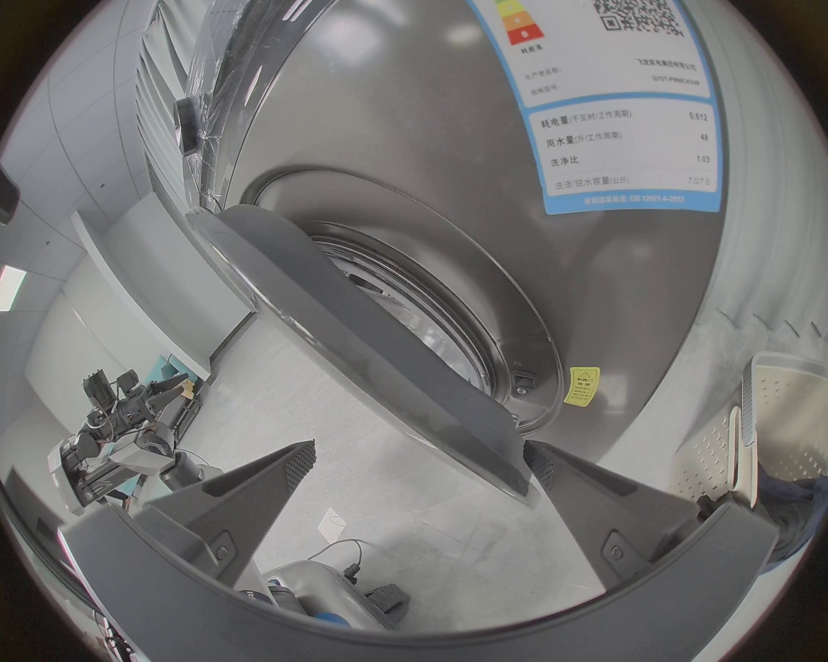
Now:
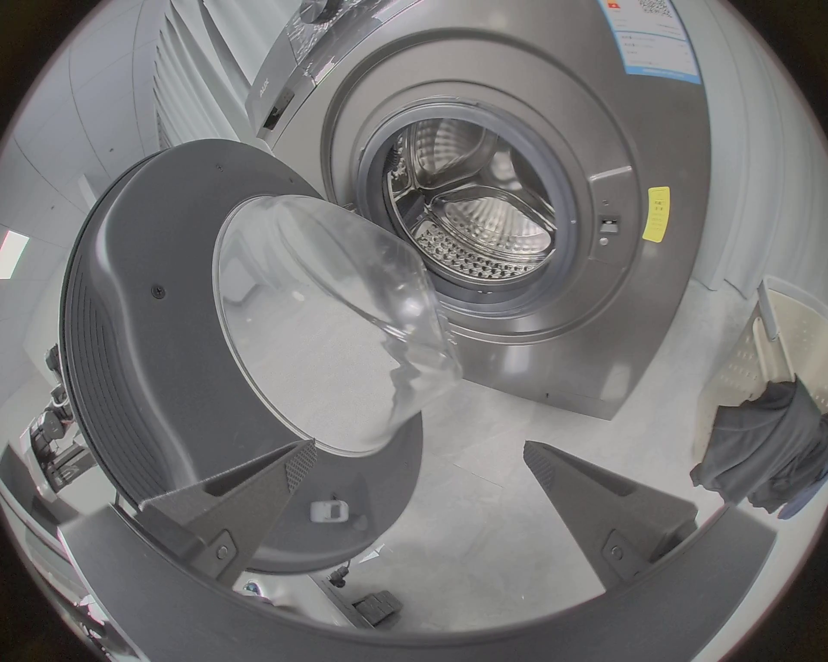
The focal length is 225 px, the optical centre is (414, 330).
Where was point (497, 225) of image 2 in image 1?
hidden
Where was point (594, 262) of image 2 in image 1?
[513, 403]
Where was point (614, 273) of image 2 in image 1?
[536, 415]
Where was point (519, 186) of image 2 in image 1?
hidden
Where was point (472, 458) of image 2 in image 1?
[438, 515]
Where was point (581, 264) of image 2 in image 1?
[500, 402]
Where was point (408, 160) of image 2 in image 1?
hidden
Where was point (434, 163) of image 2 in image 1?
hidden
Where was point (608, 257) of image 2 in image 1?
[527, 404]
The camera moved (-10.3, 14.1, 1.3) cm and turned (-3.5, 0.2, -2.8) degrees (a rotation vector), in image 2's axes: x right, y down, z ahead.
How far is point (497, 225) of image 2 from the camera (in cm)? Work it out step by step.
Same point in image 1: hidden, so can't triangulate
Depth by eye ≈ 51.1 cm
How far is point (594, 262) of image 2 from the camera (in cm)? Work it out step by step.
Same point in image 1: (513, 403)
Lens distortion: too large to triangulate
Depth by eye ≈ 20.1 cm
